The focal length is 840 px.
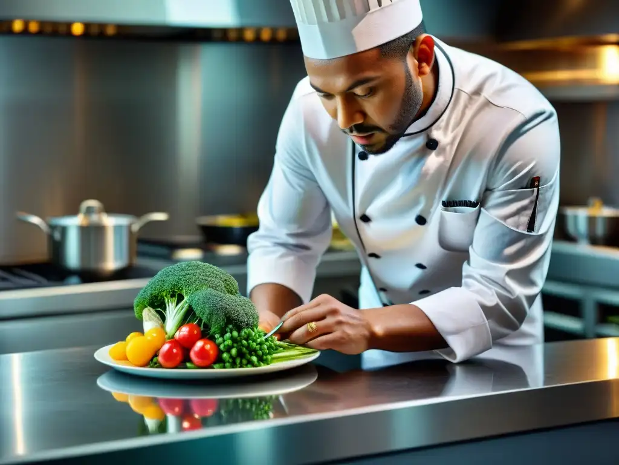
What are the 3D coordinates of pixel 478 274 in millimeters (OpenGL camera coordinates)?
(336, -84, -1680)

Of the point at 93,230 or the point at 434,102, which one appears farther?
the point at 93,230

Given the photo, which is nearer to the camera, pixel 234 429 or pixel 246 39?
pixel 234 429

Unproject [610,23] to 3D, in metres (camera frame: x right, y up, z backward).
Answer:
(1.27, 0.88, -3.56)

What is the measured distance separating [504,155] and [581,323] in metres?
1.97

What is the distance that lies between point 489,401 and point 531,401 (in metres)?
0.08

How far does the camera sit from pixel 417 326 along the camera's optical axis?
5.23ft

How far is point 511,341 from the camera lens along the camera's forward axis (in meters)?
2.05

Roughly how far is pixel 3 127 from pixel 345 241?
5.04 ft

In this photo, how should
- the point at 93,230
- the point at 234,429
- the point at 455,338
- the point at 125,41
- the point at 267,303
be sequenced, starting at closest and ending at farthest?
the point at 234,429 < the point at 455,338 < the point at 267,303 < the point at 93,230 < the point at 125,41

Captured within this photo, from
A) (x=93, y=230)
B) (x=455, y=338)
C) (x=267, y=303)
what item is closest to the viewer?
(x=455, y=338)

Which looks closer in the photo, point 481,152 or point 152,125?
point 481,152

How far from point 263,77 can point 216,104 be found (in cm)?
26

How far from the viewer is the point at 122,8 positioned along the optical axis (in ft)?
10.3

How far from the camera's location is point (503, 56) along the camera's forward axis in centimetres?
420

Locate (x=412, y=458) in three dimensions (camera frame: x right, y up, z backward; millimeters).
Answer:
(153, -335, -1256)

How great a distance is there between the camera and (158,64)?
12.4ft

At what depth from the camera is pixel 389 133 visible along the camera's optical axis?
5.19 ft

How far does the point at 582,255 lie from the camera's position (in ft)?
11.4

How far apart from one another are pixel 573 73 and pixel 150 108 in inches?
79.9

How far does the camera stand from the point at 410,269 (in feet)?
6.58

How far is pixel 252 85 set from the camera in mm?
3959

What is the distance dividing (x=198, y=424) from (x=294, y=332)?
390 mm
